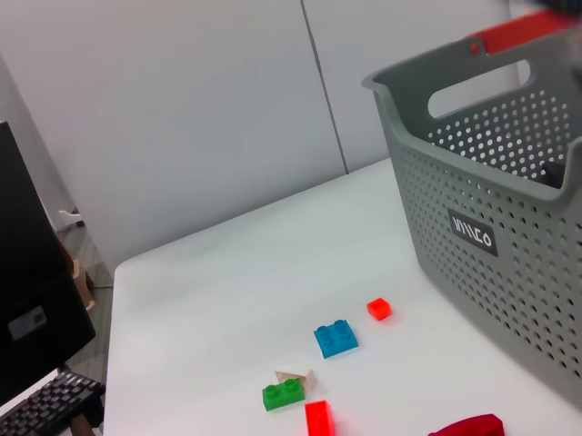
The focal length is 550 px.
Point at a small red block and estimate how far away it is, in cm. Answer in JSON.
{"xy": [318, 412], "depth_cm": 38.7}
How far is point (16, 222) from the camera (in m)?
0.750
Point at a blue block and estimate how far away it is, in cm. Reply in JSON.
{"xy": [336, 338], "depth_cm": 48.3}
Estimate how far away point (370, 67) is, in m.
0.843
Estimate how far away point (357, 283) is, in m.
0.570
